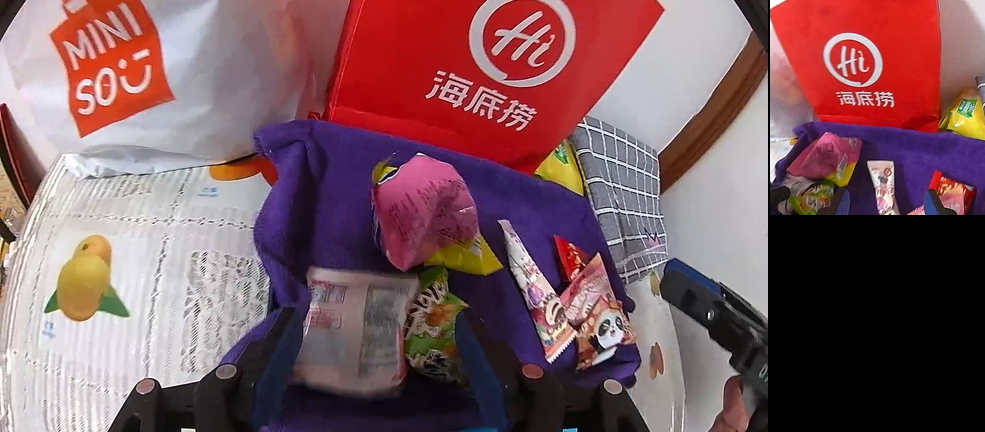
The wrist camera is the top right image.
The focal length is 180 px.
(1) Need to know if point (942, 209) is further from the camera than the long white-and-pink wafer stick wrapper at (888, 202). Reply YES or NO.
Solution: NO
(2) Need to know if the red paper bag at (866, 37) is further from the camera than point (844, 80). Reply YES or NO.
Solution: NO
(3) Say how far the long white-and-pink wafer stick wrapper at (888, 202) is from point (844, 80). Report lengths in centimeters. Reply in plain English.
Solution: A straight line from the long white-and-pink wafer stick wrapper at (888, 202) to point (844, 80) would be 17.9 cm long.
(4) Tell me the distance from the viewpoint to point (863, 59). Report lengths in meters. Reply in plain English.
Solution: From the viewpoint of this photo, point (863, 59) is 0.225 m away.
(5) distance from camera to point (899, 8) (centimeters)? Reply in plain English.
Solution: The z-distance from the camera to point (899, 8) is 17.3 cm.
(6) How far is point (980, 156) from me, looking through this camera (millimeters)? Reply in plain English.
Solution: In camera coordinates, point (980, 156) has a depth of 215 mm.
